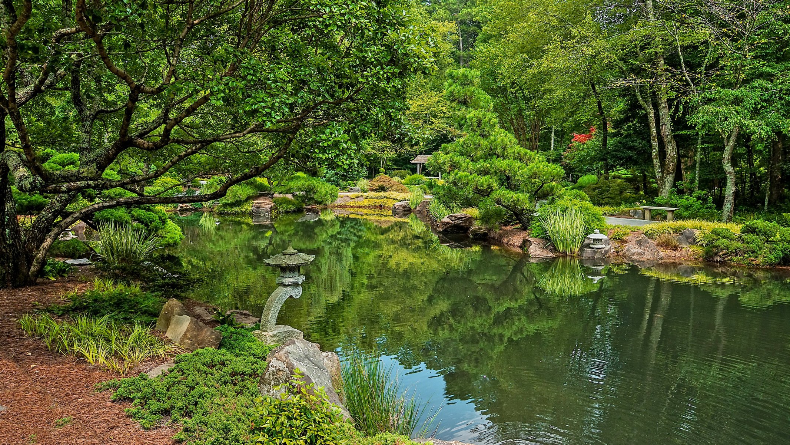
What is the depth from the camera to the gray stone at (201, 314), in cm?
487.9
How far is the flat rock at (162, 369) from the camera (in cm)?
337.1
